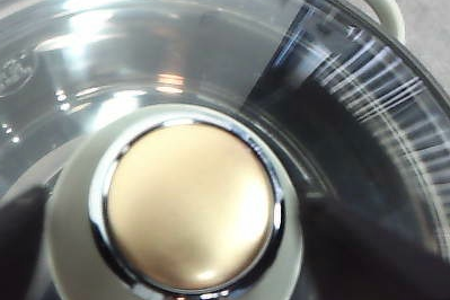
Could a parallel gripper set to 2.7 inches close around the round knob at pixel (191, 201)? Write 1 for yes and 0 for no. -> 1
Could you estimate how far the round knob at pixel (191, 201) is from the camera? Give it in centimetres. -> Approx. 12.0 centimetres.
